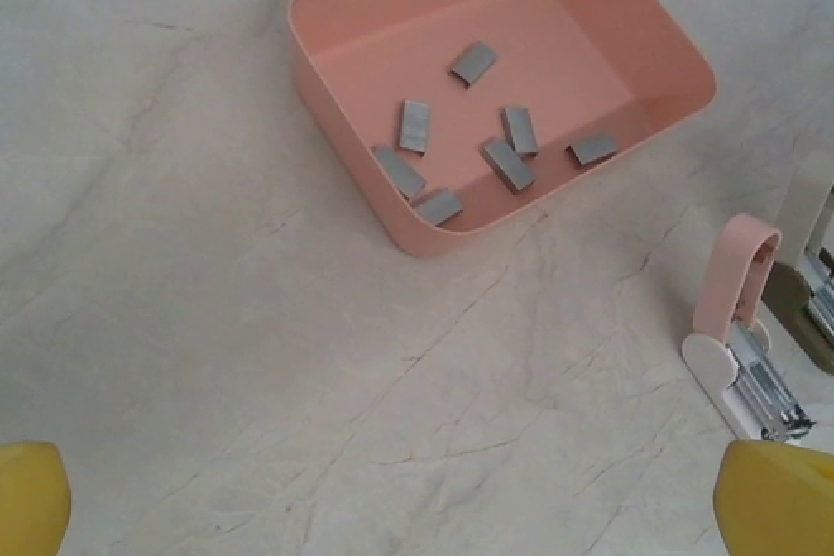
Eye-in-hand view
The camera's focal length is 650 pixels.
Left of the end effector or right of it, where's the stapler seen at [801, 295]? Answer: right
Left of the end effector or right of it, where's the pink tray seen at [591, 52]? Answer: right
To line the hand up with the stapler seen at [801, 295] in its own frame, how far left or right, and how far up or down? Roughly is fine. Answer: right 20 cm and down 9 cm
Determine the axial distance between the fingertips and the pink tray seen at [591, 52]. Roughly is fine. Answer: approx. 30 cm
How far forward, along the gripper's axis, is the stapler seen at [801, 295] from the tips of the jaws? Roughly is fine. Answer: approx. 19 cm
